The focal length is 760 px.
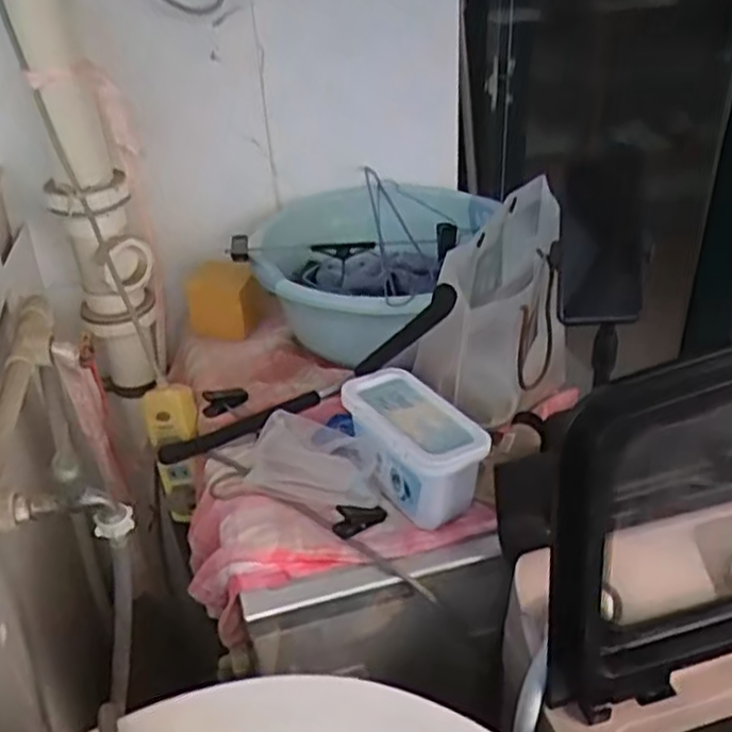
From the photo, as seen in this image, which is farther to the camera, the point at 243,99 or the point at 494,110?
the point at 494,110

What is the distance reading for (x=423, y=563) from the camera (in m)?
0.73

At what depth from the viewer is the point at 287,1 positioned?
1.14m

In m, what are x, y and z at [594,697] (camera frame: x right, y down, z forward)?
(0.197, 0.285, 0.652)

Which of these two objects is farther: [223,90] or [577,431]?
[223,90]

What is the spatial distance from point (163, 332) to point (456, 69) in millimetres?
600

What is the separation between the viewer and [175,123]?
108.5cm

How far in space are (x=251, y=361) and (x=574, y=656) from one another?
1.852 ft

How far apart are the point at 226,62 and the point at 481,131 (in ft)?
1.78

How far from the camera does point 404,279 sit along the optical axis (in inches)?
44.07

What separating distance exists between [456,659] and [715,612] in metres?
0.27

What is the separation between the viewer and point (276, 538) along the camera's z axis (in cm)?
75.8

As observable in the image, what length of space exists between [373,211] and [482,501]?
51.7cm

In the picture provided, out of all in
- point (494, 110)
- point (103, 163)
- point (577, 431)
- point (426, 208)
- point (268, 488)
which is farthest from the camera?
point (494, 110)

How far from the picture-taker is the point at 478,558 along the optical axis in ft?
2.38

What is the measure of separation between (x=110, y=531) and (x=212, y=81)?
2.170 ft

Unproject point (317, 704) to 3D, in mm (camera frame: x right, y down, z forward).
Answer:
(-37, 262, 584)

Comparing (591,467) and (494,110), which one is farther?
(494,110)

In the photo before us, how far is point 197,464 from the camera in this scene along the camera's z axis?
3.061ft

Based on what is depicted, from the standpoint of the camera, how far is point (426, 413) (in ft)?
2.46

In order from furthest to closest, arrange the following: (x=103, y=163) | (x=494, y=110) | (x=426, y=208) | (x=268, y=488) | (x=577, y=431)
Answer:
(x=494, y=110) → (x=426, y=208) → (x=103, y=163) → (x=268, y=488) → (x=577, y=431)

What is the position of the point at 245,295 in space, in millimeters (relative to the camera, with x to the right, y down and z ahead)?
(-168, -98, 1053)

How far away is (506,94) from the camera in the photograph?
151.5 centimetres
